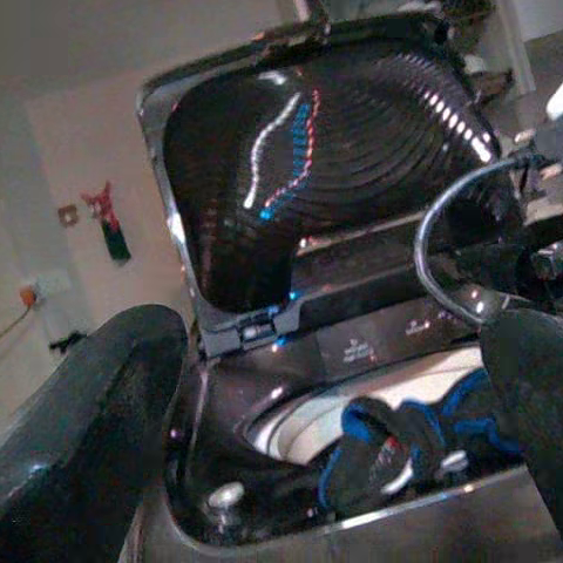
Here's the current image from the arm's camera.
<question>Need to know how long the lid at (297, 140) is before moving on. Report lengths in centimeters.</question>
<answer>42.9 centimeters</answer>
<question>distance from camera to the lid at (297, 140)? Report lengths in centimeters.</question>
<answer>58.5 centimeters</answer>
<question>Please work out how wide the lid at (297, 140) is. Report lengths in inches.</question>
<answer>12.0 inches</answer>
